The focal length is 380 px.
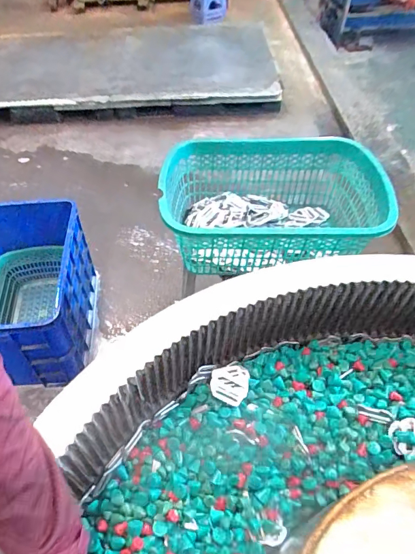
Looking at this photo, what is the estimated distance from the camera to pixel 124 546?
17.36 inches

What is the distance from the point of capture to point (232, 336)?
60.9cm

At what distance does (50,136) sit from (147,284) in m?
1.421

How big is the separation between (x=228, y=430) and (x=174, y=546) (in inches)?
6.78

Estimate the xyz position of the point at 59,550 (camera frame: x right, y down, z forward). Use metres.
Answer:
(-0.134, 0.249, 0.305)

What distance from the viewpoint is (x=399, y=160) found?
2.235 metres

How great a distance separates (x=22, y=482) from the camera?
294 mm

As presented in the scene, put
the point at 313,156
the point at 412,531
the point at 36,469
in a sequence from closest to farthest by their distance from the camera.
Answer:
the point at 36,469, the point at 412,531, the point at 313,156

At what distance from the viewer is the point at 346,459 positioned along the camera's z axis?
0.548 meters

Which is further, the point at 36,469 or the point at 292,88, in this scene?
the point at 292,88

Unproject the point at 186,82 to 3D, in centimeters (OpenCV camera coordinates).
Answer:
(-14.7, -116.9, 256.3)

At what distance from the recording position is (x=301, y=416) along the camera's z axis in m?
0.572

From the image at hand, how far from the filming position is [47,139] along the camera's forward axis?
97.67 inches

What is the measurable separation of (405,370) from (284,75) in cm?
243.4

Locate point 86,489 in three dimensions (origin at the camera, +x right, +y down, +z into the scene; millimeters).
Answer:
(-166, 290, 474)

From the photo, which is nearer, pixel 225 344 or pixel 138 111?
pixel 225 344

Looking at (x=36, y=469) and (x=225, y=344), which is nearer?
(x=36, y=469)

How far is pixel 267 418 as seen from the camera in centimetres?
56.6

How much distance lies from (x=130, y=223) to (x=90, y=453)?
1654 mm

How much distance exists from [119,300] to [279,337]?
1107mm

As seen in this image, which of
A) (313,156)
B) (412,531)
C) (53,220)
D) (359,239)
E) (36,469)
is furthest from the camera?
(53,220)

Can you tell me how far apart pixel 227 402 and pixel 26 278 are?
4.470 ft

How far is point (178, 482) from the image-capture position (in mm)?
498
